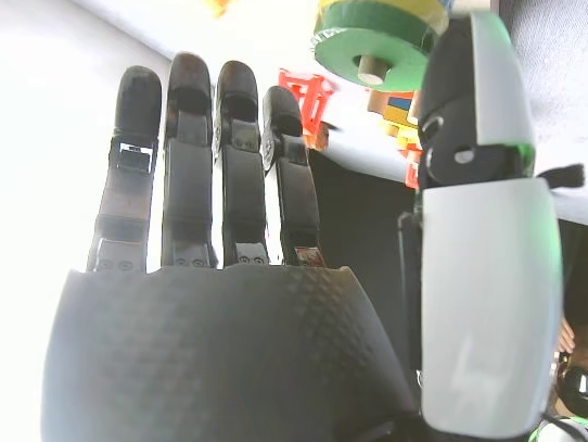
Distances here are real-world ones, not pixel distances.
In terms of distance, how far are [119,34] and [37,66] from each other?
0.261ft

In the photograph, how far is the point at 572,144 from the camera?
0.798 ft

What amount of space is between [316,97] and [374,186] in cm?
47.5

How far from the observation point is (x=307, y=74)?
286 millimetres

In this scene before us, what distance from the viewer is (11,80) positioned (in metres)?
0.27

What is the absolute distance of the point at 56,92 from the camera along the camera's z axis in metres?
0.29

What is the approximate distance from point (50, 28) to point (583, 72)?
361mm

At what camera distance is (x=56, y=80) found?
0.29 m

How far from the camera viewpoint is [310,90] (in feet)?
0.93

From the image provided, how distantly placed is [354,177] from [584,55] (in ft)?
1.99

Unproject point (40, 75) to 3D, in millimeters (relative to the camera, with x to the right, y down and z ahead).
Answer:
(-203, -116, 280)

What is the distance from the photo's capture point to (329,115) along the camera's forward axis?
1.268ft

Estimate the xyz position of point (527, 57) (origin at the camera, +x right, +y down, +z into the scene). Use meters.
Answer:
(0.109, -0.077, 0.155)

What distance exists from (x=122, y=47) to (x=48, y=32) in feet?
0.20

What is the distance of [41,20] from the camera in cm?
27.2

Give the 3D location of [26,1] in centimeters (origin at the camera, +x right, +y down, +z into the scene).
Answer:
(-19.9, -16.4, 26.1)

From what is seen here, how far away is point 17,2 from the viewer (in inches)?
10.08
